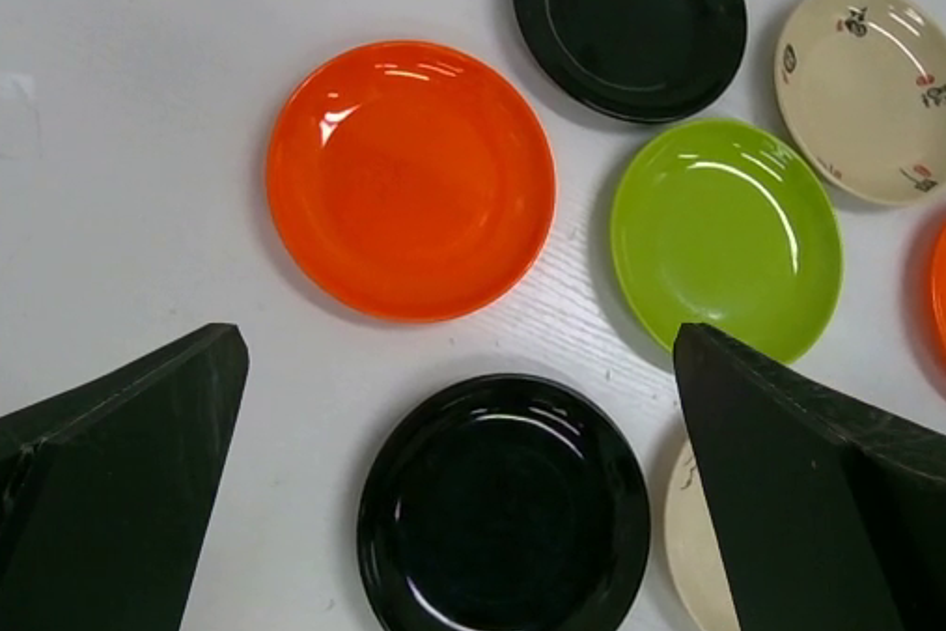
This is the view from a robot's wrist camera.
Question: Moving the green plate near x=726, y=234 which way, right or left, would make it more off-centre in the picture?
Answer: right

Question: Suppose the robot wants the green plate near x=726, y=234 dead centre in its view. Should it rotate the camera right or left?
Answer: right

